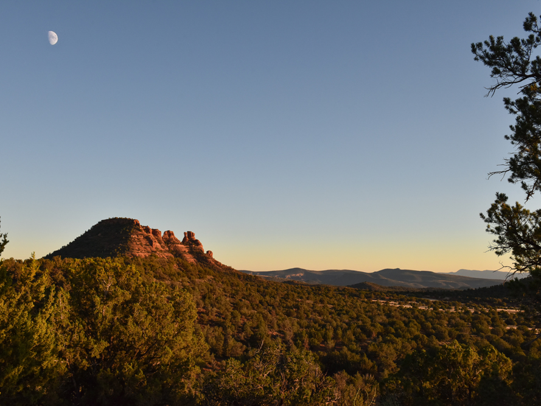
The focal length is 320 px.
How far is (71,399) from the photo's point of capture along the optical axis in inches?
532

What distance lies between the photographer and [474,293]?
198ft

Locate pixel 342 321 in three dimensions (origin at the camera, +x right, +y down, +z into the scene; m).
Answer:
(7.93, 13.08, 34.97)

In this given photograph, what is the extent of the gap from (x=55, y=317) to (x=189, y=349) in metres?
6.20

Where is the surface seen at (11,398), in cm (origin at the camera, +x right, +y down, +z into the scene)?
(-846, 638, 1031)

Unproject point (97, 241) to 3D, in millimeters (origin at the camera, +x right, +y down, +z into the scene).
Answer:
(-35458, 7862, 64664)

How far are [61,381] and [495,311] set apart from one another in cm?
4744

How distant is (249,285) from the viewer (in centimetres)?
5253

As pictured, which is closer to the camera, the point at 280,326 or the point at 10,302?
the point at 10,302

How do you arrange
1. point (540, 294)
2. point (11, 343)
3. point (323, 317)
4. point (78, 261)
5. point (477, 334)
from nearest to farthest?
point (540, 294) < point (11, 343) < point (78, 261) < point (477, 334) < point (323, 317)

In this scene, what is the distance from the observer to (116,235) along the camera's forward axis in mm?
67729

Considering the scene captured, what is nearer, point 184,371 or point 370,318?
point 184,371

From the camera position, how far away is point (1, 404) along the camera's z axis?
33.1ft

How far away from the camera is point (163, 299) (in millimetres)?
16043

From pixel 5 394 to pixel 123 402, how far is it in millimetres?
5051

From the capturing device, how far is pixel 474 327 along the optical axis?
32.9m

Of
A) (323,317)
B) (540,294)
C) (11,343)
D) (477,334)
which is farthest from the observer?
(323,317)

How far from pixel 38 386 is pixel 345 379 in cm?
1506

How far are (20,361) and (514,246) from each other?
1520 centimetres

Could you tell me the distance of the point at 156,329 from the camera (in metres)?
15.2

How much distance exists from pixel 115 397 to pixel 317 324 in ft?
74.6

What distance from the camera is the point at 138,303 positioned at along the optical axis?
15292mm

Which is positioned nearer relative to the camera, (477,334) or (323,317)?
(477,334)
